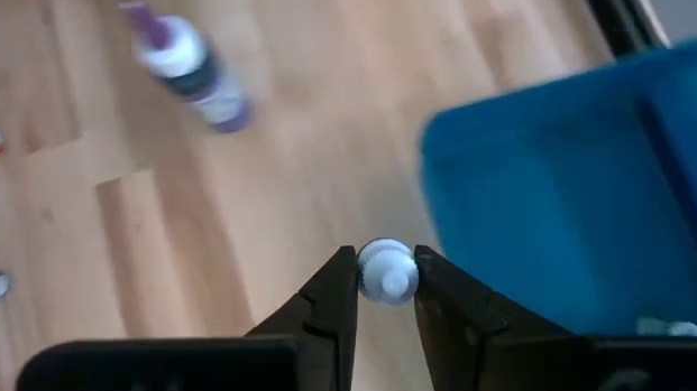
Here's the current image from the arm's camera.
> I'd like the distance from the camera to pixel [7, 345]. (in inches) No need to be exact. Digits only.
10
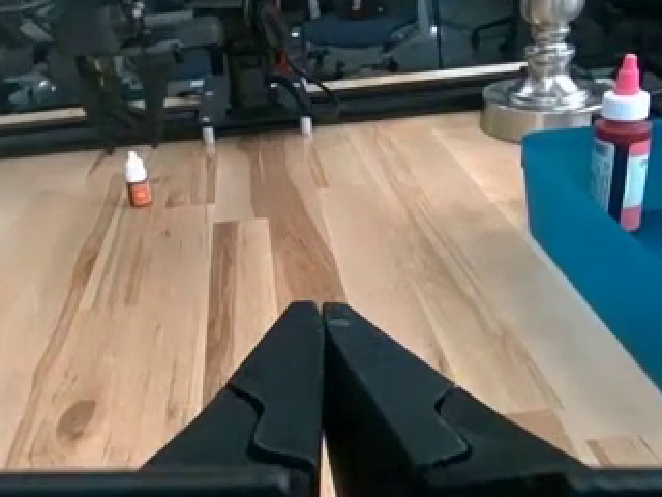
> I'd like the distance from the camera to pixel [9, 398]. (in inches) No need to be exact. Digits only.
14
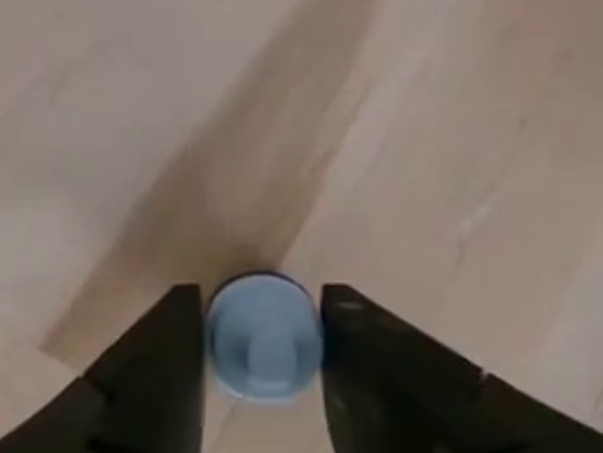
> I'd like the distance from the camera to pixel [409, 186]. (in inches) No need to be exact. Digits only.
5
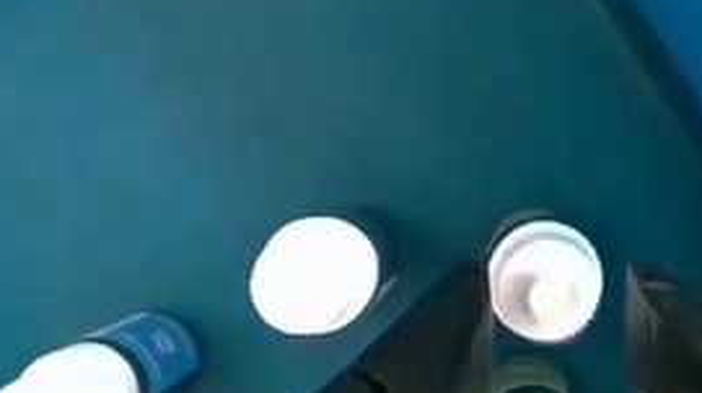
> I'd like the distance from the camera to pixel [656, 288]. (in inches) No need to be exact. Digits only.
4
